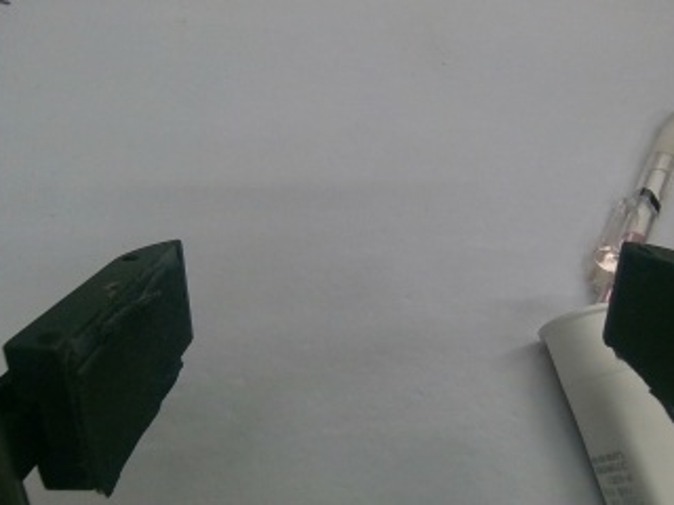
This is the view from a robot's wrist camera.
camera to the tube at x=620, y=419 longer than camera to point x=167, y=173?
no
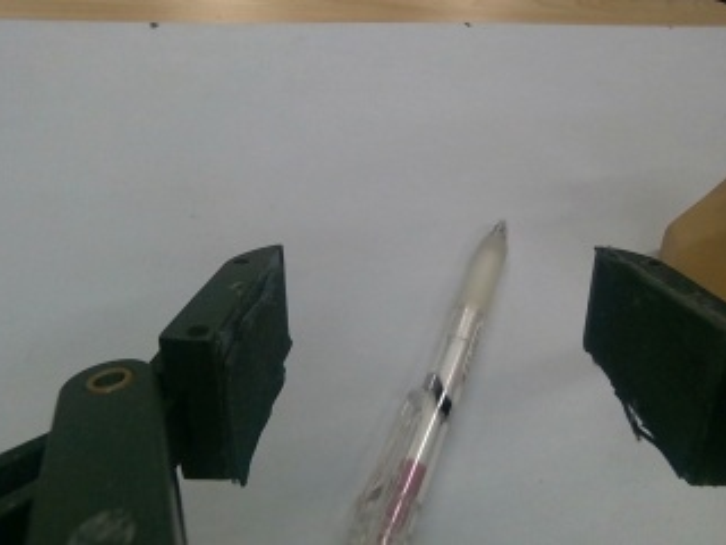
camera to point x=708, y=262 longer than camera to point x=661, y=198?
no
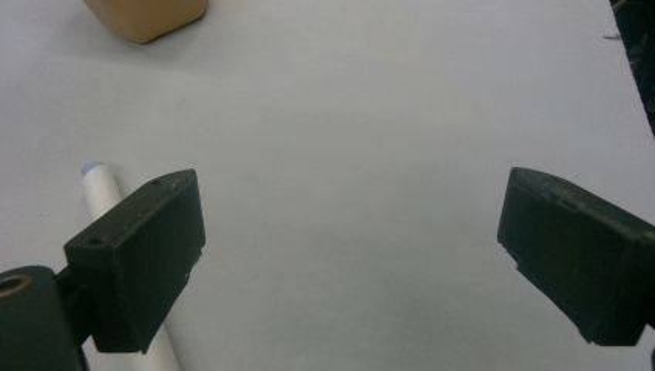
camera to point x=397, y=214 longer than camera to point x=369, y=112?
no
